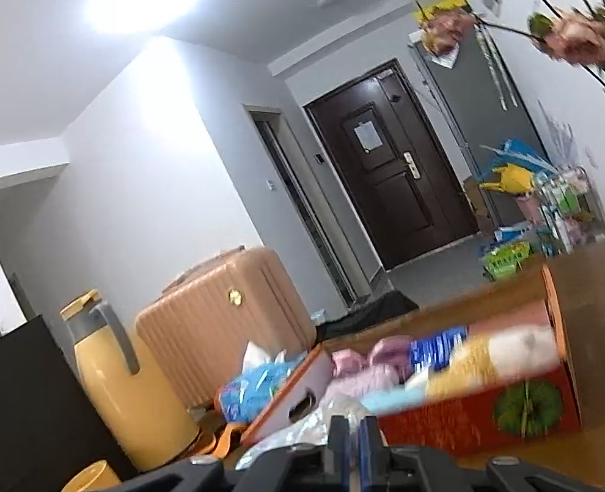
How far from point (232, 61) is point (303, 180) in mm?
1356

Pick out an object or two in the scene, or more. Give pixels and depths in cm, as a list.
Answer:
- yellow jug (125, 380): 67.4 cm
- peach suitcase (229, 325): 77.4 cm

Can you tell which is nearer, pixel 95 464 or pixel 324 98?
pixel 95 464

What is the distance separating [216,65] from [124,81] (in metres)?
0.813

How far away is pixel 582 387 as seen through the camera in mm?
336

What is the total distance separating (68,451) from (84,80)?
316.6 centimetres

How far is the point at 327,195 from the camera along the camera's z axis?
468.8cm

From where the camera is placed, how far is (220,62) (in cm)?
375.9

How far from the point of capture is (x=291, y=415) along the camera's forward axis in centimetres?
50.7

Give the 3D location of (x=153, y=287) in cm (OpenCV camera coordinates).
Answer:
(-118.7, 29.7, 348.4)

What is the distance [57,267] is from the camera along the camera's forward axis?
385.9cm

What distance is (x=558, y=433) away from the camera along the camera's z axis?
0.294m

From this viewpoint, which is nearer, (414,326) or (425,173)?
(414,326)

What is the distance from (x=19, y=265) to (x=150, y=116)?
227.8 cm

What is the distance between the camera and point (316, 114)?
5.030 m

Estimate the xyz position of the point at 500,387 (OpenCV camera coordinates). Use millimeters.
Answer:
(147, 102, 302)

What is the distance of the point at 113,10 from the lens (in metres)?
2.407

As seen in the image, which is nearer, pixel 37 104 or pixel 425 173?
pixel 37 104
